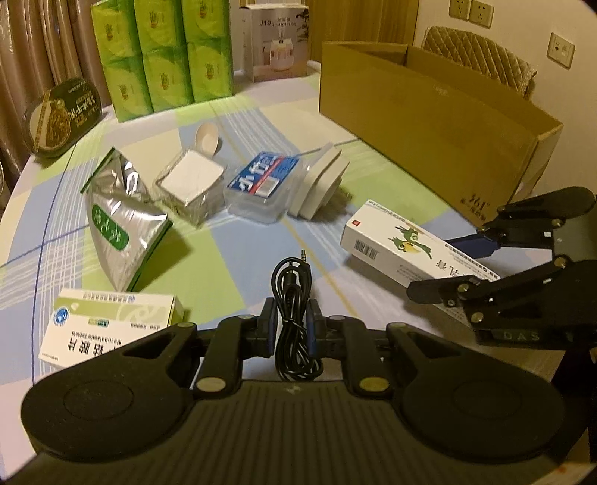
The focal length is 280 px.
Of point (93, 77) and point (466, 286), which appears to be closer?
point (466, 286)

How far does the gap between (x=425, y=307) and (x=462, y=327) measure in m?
0.04

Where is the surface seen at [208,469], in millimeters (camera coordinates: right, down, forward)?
(-15, 40, 35)

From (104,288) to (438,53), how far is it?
3.494 feet

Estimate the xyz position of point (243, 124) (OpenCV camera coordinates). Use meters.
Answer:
(-0.081, -0.180, 0.412)

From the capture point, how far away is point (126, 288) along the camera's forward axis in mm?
206

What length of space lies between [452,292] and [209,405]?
151 millimetres

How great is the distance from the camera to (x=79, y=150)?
0.39 metres

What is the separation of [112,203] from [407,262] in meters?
0.26

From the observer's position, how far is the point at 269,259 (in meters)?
0.24

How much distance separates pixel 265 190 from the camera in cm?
25.9

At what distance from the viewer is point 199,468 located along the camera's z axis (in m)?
0.03

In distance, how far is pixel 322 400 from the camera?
0.184ft

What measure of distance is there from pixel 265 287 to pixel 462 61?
0.93m

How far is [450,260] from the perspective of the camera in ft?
0.59

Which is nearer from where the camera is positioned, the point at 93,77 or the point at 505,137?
the point at 505,137

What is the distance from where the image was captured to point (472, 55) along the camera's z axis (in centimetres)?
60.2

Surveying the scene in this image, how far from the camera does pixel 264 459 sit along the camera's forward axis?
0.04 metres

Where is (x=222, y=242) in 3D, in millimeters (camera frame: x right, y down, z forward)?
(-68, 4, 255)

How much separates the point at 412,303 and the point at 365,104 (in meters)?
0.27

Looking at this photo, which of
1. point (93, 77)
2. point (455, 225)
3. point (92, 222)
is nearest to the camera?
point (92, 222)

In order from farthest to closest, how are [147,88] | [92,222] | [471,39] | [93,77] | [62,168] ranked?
[93,77], [471,39], [147,88], [62,168], [92,222]

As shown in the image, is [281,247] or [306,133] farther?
[306,133]
